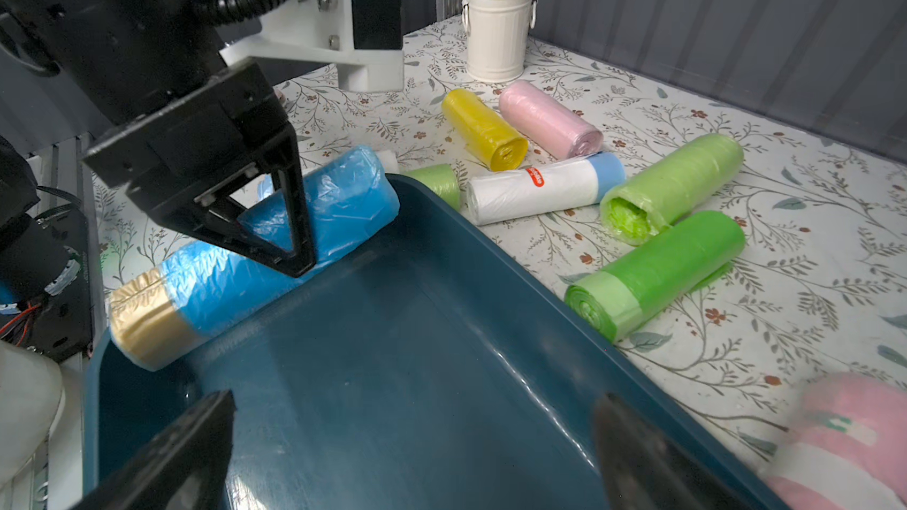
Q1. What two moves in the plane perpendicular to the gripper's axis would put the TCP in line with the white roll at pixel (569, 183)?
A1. 14.2 centimetres right and 4.5 centimetres down

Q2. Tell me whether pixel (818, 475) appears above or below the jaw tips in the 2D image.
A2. below

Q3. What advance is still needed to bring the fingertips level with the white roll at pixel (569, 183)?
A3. 25.3 centimetres

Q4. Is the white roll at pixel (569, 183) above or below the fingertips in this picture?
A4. above

